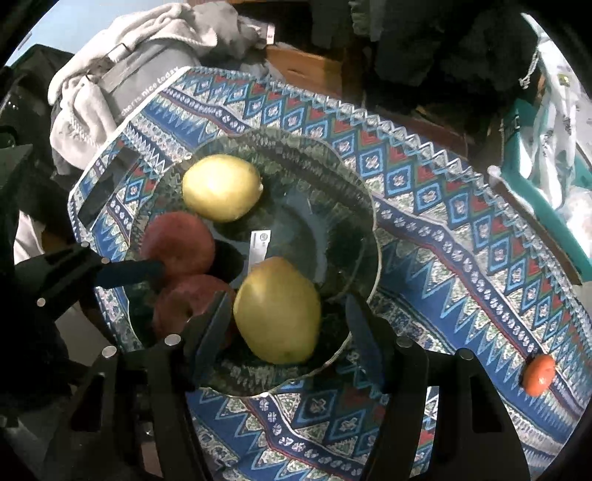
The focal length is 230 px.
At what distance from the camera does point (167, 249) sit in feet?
0.581

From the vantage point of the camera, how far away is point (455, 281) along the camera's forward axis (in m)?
0.149

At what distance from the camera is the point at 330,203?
21.5 cm

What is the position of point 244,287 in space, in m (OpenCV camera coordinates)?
(-0.029, 0.033, 0.152)

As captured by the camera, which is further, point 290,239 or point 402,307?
point 290,239

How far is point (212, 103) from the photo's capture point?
0.293 metres

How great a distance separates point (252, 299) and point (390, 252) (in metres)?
0.120

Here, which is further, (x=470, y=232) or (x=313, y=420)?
(x=470, y=232)

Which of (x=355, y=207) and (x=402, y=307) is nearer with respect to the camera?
(x=402, y=307)

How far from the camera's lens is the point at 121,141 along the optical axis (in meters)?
0.327

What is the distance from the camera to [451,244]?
0.514 feet

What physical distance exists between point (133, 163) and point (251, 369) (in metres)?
0.347

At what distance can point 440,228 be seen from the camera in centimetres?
16.2

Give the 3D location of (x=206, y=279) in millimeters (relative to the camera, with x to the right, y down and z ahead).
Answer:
(-62, 31, 168)

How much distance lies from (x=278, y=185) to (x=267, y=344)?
162mm

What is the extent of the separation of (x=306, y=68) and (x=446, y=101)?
44.3 centimetres

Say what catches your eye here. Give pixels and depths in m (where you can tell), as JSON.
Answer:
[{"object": "small orange fruit", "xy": [538, 374]}, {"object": "grey garment", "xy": [122, 74]}, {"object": "glass bowl", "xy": [343, 199]}, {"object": "yellow apple", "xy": [221, 187], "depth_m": 0.195}, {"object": "green-yellow pear", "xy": [278, 310], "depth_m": 0.137}, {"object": "cloth", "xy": [444, 229], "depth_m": 0.161}]

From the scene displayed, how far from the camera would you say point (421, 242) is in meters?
0.167
